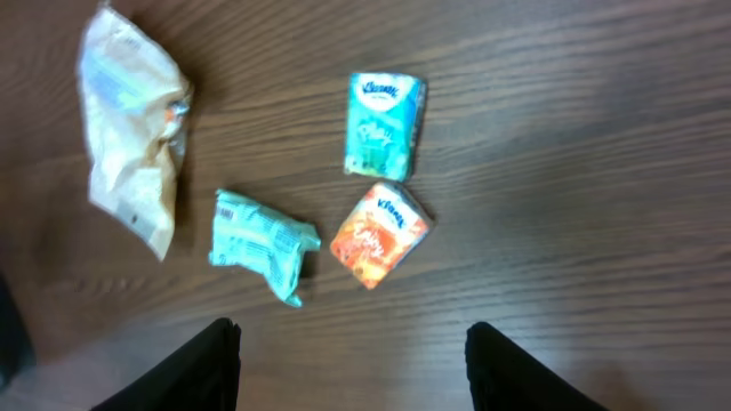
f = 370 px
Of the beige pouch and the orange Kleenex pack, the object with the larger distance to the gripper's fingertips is the beige pouch.
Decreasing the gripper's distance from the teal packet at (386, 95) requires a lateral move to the right.
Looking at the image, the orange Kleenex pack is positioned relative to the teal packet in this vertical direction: down.
